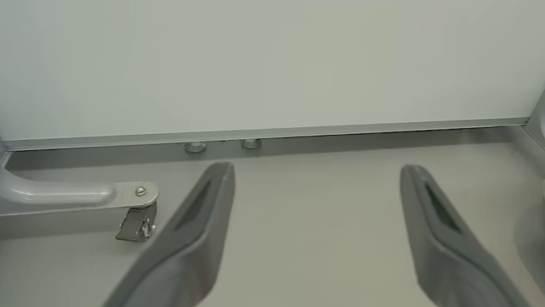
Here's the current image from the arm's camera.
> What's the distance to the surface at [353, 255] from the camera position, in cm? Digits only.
60.8
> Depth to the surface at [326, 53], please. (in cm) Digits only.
61.5
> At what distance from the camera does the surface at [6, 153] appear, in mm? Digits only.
648
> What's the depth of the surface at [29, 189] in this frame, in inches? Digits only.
21.4
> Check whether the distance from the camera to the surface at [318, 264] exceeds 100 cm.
No
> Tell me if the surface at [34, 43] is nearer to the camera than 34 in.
Yes
